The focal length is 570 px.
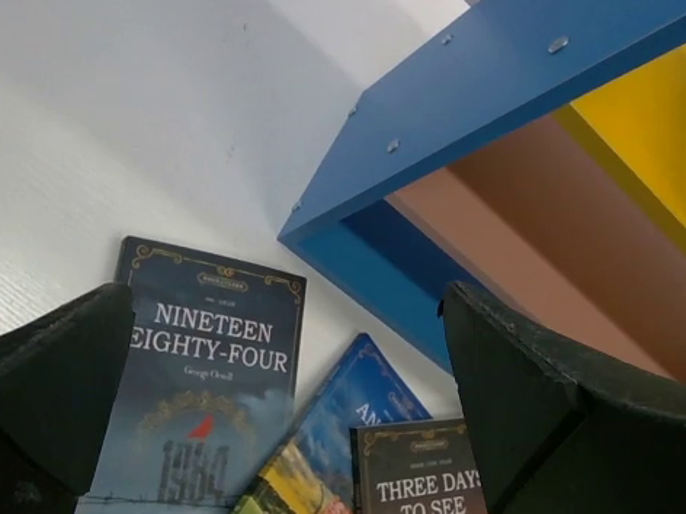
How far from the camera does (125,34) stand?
437 millimetres

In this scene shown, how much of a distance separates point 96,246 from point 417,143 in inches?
9.07

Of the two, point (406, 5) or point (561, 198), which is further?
point (406, 5)

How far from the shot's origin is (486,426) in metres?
0.119

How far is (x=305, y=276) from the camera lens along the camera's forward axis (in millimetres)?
481

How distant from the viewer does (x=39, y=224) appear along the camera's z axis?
1.215 feet

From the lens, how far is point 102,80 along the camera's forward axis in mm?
417

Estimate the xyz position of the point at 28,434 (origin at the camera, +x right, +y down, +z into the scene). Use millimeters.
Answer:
(-53, 30, 93)

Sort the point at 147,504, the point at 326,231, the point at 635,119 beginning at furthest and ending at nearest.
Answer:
the point at 326,231 → the point at 147,504 → the point at 635,119

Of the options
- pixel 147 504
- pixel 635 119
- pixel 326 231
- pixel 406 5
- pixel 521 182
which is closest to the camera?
pixel 635 119

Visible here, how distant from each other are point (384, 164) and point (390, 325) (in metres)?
0.190

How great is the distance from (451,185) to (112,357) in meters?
0.305

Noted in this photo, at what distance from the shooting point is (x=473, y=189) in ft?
1.344

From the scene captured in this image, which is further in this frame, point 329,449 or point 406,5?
point 406,5

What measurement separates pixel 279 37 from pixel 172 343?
0.306 meters

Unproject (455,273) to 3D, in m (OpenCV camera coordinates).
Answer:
(0.110, 0.016, 0.566)

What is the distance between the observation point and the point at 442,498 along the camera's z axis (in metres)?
0.477

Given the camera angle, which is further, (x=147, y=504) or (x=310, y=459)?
(x=310, y=459)

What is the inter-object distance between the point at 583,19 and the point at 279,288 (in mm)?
274

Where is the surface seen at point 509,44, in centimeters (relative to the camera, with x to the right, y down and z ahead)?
(9.3, -12.0, 32.0)

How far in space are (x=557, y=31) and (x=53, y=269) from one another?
33.5 centimetres

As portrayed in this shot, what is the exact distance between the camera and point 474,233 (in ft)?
1.311

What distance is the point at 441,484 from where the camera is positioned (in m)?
0.480
